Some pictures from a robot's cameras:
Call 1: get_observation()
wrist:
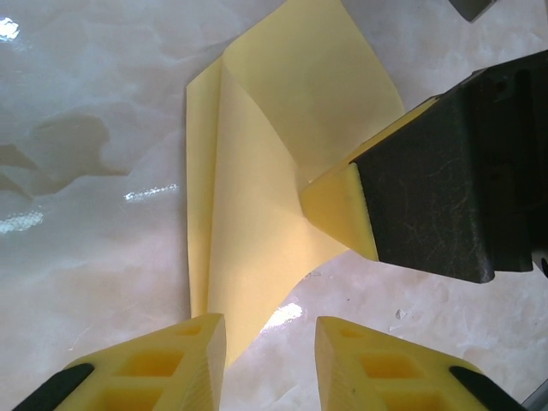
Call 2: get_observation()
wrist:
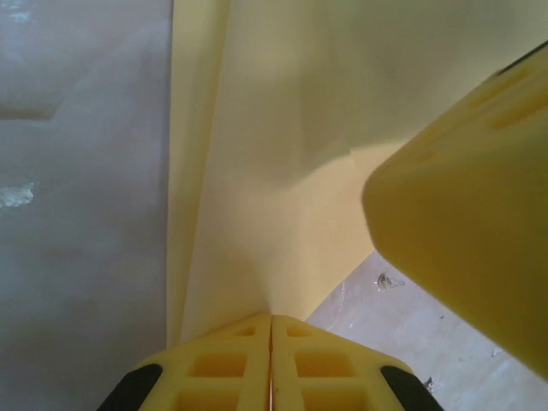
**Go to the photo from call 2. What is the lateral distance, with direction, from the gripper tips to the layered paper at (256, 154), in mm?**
left 4

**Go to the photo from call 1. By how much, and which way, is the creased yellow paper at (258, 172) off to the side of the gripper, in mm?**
left 6

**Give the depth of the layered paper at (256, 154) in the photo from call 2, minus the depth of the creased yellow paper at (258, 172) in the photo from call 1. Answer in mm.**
-70

